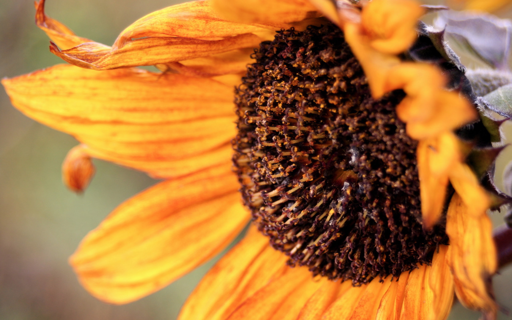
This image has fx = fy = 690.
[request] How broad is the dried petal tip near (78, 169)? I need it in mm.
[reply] Around 9 mm across.
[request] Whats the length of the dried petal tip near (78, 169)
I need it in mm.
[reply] Roughly 14 mm at its longest.
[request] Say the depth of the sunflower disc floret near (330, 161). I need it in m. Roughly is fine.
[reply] Somewhere near 0.15 m.
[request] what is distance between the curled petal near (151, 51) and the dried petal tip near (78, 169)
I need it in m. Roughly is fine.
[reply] Around 0.06 m.
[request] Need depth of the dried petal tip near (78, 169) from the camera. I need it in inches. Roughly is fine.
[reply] Around 8 in.
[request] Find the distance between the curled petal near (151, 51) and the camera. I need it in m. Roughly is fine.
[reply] 0.15 m or so.
